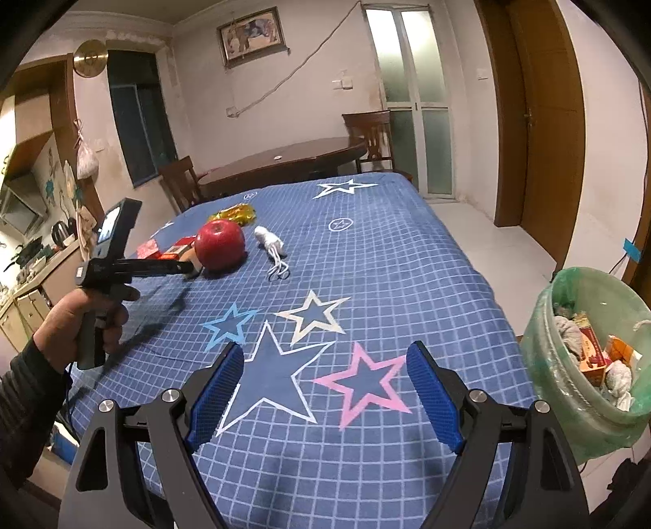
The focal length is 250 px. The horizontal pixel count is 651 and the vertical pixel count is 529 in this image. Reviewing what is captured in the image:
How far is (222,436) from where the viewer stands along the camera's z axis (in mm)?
139

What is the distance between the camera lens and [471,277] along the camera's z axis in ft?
0.733

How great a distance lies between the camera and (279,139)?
197.0cm

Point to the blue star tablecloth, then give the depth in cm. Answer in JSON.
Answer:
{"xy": [366, 265], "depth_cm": 28.1}

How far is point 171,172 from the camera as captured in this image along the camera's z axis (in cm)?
157.5

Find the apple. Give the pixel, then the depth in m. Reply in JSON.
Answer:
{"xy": [220, 244], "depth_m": 0.318}

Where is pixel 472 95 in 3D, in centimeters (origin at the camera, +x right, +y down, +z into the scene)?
(125.8, -156.7, 144.8)

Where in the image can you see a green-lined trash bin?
(586,366)

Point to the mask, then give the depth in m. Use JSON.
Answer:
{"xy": [271, 242], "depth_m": 0.334}

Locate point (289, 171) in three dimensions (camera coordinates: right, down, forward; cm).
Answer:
(-17.0, -48.1, 107.1)

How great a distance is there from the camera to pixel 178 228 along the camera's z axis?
0.593 m

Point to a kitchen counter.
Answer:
[53, 265]

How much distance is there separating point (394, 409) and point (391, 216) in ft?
0.998

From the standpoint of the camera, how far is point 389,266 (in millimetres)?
271

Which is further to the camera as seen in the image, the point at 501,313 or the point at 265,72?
the point at 265,72

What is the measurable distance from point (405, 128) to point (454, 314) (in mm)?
2304

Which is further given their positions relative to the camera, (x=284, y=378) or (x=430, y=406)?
(x=284, y=378)

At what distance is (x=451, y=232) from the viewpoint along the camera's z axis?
68.77 inches

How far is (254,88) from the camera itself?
1682 mm

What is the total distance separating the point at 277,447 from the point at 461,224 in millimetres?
2103

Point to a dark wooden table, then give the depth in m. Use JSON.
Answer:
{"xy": [285, 159], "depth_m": 1.147}

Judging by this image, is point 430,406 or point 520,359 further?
point 520,359

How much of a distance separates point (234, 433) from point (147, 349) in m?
0.164
